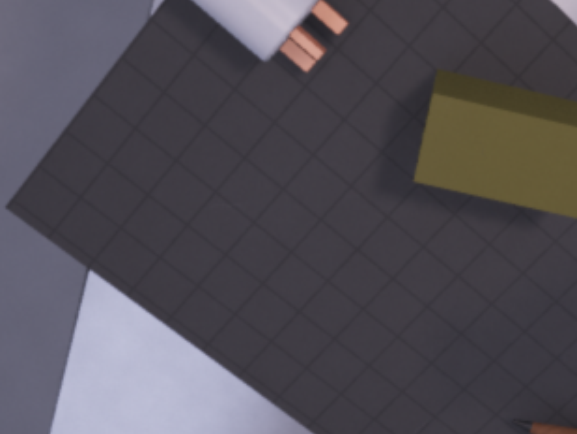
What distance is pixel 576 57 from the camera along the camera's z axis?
0.423 meters

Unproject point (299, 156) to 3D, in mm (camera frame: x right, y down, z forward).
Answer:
(6, -29, 464)

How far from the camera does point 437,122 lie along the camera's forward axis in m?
0.395

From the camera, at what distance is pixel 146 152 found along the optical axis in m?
0.477

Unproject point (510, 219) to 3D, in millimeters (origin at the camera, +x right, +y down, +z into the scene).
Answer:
(107, 1, 455)

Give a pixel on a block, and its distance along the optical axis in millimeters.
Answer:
[508,144], 392 millimeters

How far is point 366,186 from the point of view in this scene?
1.518ft

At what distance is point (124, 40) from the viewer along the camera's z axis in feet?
3.630

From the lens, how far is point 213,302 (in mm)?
499

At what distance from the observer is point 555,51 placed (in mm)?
424

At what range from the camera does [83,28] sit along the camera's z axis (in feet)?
3.644
